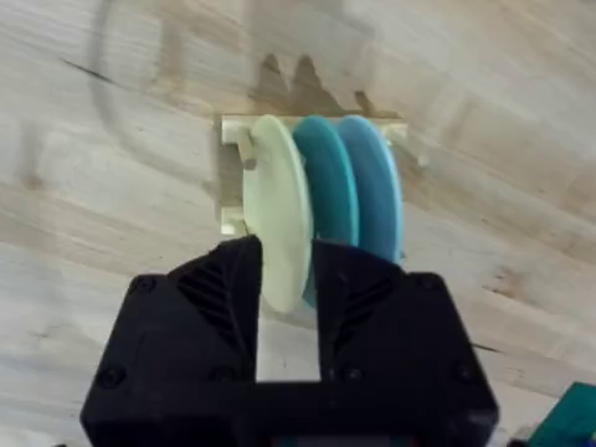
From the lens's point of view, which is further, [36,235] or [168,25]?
[36,235]

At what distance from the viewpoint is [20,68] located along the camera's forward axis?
0.864ft

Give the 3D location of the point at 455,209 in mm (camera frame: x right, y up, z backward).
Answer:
(125, 11, -366)

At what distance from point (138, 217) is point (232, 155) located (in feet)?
0.268

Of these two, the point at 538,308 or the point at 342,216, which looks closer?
the point at 342,216

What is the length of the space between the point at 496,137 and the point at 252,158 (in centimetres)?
19.0

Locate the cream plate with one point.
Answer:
(281, 230)

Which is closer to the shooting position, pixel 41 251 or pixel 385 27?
pixel 385 27

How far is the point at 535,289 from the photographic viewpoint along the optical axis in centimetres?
42.3

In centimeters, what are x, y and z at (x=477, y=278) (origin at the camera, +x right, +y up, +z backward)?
(15.7, -4.8, -40.4)

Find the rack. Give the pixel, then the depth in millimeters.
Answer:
(235, 127), 288 millimeters

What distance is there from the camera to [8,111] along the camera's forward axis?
0.896ft

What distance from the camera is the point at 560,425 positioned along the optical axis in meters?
0.521

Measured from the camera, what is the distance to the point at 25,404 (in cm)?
38.0

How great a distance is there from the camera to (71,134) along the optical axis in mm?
286

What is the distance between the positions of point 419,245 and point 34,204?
0.950 ft

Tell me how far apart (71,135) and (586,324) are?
0.488m

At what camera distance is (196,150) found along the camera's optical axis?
1.004 ft

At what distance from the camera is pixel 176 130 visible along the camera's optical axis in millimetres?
298

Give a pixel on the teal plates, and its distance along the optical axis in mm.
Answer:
(335, 186), 233 mm
